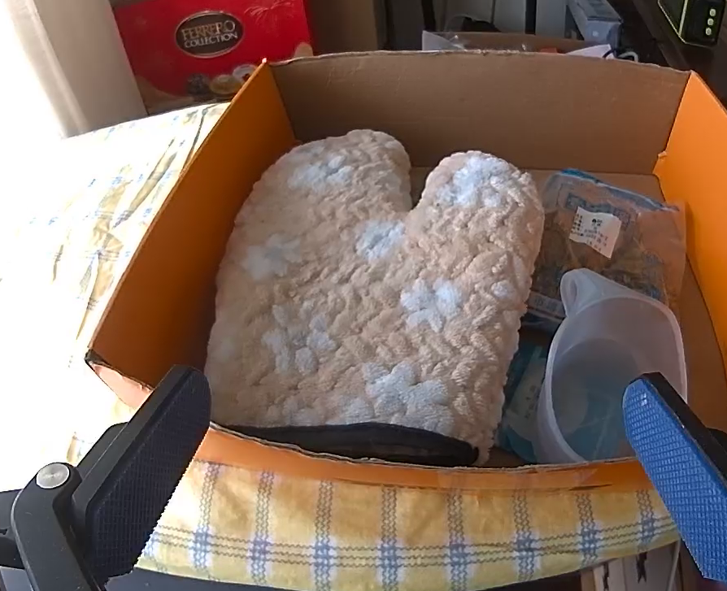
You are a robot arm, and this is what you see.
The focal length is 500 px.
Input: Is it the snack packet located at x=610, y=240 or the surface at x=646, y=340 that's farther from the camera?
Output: The snack packet located at x=610, y=240.
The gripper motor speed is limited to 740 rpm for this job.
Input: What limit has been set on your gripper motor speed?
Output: My gripper motor speed is limited to 740 rpm.
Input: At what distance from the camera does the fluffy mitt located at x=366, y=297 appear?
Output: ~8.7 inches.
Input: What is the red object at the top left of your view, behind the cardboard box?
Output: It is a red Ferrero Collection box.
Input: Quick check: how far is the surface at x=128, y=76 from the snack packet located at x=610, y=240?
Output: ~26.5 inches.
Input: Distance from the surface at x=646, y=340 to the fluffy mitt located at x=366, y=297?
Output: ~4.8 inches.
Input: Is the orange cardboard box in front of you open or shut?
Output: Open at the top
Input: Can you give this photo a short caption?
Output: Fluffy mitt and plastic cup in an orange box
